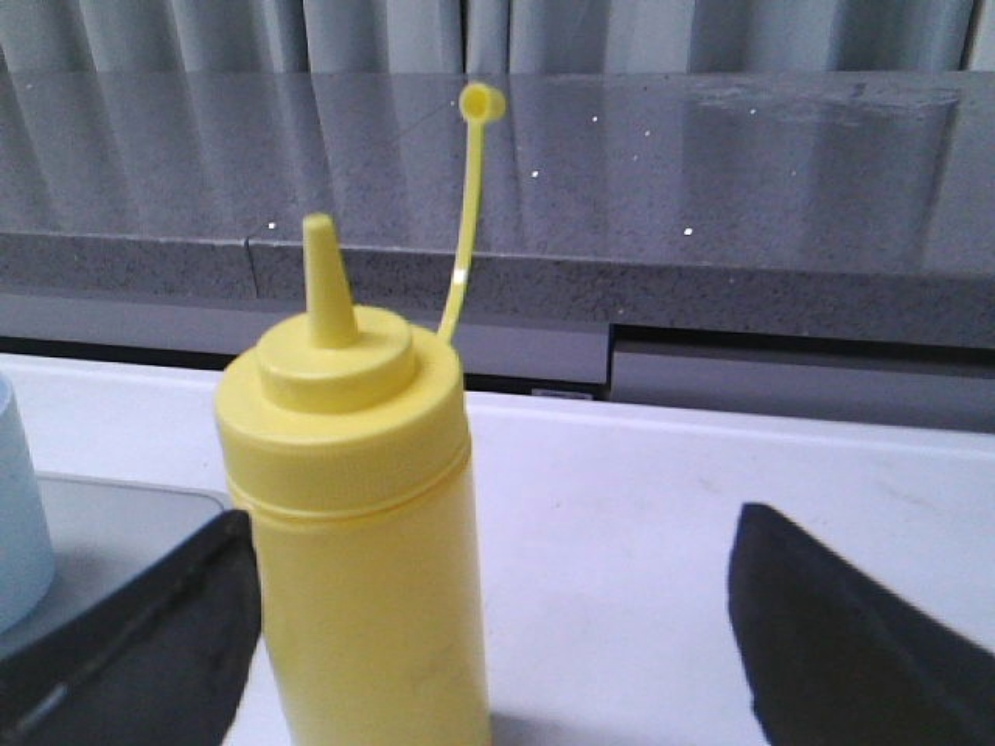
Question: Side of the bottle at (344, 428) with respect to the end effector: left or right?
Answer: left

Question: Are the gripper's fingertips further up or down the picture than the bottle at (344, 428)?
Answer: down

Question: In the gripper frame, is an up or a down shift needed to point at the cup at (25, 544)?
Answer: down

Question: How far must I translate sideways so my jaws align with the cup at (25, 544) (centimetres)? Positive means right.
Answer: -17.3

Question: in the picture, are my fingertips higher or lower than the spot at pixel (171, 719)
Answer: higher

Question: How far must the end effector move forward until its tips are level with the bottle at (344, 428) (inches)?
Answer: 2.1

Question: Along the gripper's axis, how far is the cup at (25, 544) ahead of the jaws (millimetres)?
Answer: 139

